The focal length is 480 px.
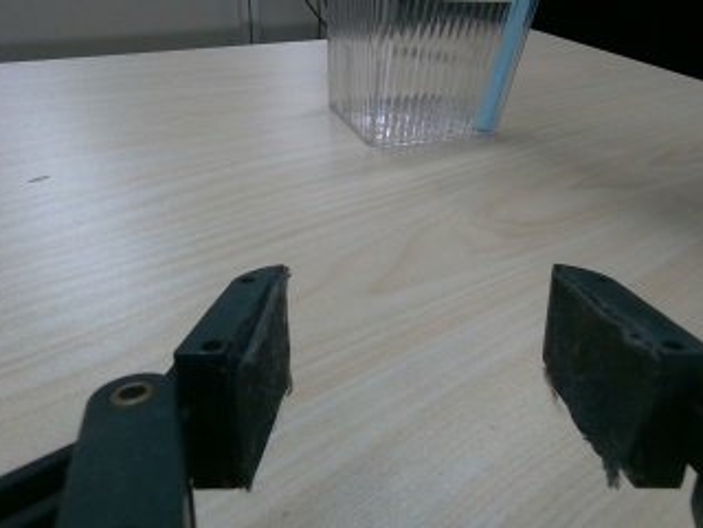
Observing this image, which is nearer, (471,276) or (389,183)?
(471,276)

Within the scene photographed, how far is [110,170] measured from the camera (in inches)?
9.90

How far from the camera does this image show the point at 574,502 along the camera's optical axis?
5.06 inches

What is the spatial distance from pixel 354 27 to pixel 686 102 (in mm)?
366

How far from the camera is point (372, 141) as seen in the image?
29.7 centimetres

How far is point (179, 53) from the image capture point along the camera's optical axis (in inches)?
16.50

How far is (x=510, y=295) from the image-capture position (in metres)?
0.198

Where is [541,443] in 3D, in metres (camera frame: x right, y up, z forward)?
(0.059, -0.055, 0.143)

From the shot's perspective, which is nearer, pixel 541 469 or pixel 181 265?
pixel 541 469

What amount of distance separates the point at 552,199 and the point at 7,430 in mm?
263

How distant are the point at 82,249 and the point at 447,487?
16.6 centimetres

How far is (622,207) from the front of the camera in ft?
0.877

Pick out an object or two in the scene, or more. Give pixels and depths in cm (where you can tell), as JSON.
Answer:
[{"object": "clear ribbed cup", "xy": [407, 67]}, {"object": "blue handle", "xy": [501, 67], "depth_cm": 29.2}]

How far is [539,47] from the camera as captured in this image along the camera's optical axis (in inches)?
23.05

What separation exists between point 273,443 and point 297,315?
5.2cm

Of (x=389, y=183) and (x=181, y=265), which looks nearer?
(x=181, y=265)

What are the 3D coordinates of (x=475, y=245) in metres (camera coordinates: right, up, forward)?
(0.060, 0.009, 0.225)

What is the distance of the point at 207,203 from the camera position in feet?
0.769
